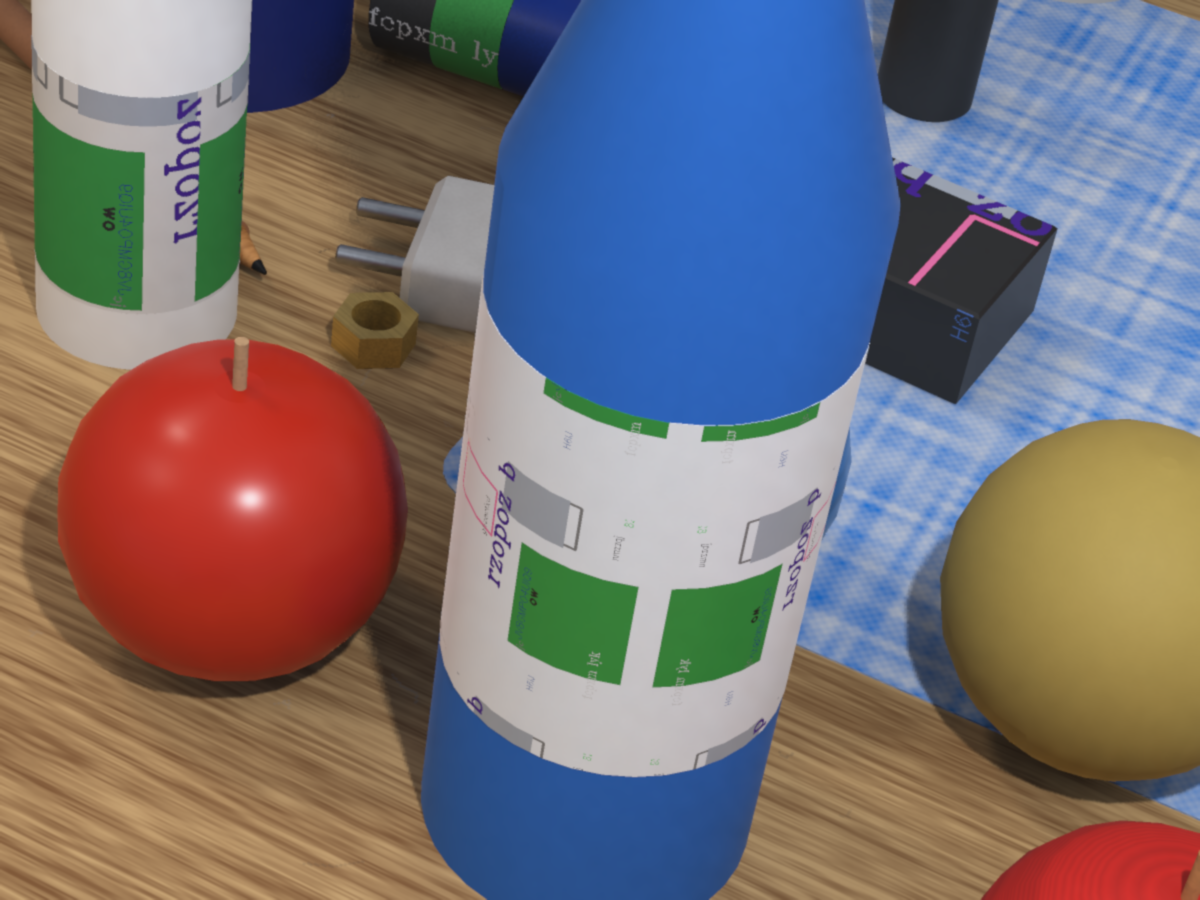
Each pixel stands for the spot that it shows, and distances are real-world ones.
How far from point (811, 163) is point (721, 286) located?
0.069 ft

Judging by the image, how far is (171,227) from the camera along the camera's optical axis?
1.747 feet

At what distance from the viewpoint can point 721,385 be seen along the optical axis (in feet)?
1.236

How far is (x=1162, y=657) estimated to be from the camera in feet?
1.492

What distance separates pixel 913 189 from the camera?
59.7 centimetres

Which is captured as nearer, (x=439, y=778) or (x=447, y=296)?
(x=439, y=778)

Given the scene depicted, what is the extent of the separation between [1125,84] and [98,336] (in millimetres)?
292

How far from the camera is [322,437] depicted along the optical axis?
1.513 ft

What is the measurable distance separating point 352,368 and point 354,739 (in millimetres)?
108

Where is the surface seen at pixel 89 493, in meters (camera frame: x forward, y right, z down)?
(0.459, -0.089, 0.008)

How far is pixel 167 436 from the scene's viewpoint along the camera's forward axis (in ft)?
1.494

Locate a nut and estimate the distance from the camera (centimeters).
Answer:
(374, 330), 56.1 centimeters

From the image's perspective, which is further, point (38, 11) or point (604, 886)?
point (38, 11)

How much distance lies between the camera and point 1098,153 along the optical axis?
666 mm

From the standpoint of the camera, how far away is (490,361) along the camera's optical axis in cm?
39.7

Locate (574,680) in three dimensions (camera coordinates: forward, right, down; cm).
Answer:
(41.7, -0.4, 3.6)

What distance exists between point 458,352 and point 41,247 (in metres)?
0.091

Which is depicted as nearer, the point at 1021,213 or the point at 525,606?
the point at 525,606
